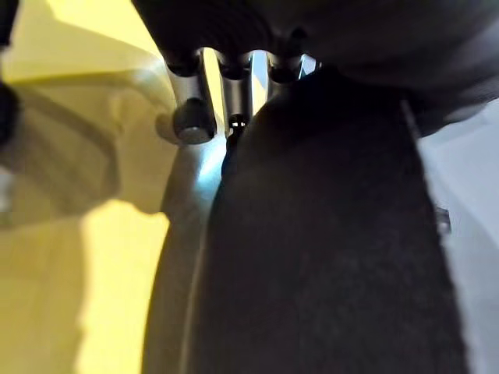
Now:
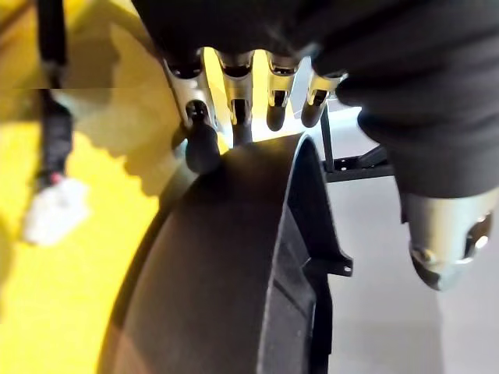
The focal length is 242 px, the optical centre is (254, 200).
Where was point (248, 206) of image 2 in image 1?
moved
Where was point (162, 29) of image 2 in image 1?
on the gripper
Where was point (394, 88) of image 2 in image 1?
on the gripper
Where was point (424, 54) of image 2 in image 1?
on the gripper
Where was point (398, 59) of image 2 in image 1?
on the gripper
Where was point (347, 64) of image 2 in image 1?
on the gripper
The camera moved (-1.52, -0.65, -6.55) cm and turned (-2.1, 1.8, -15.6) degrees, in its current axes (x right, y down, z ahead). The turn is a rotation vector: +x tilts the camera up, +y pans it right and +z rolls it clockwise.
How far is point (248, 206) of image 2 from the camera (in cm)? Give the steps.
Match in image 1: it moved, so can't triangulate
Estimated depth ≈ 7.3 cm
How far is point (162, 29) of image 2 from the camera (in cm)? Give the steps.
Match in image 1: it moves with the camera, so can't triangulate
Estimated depth ≈ 5.8 cm
